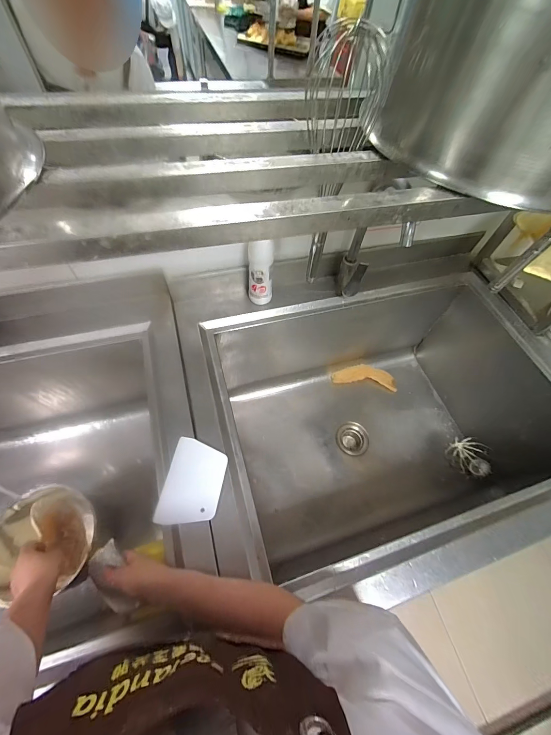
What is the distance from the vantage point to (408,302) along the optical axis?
40.69 inches

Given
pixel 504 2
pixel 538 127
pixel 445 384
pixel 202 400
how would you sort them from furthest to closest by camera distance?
pixel 445 384, pixel 202 400, pixel 538 127, pixel 504 2

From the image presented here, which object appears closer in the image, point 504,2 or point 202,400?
point 504,2

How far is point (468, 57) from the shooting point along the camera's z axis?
0.311 m

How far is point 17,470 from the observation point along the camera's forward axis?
945 mm

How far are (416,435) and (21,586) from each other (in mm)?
1137

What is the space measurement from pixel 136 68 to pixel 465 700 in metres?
2.394

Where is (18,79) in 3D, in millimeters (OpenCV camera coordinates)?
(-472, -530, 549)

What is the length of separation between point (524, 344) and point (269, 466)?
819 mm

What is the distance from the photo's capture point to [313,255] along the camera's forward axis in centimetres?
53.9

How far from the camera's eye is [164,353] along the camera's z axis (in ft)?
2.190

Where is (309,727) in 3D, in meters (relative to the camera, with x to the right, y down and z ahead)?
(0.023, 0.249, 0.207)

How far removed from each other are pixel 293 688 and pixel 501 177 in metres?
0.585

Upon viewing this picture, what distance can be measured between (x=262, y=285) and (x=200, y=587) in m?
0.611

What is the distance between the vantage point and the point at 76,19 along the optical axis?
573 millimetres

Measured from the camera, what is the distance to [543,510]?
59.3 cm

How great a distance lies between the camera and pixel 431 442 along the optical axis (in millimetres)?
1101

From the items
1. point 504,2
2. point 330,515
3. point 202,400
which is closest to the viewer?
point 504,2

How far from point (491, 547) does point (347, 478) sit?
0.473m

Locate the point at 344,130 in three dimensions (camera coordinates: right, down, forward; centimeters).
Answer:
(9.5, -32.7, 41.3)

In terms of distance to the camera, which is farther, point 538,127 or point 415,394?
point 415,394

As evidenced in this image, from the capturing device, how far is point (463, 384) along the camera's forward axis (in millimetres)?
1057

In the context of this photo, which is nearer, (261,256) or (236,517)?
(236,517)
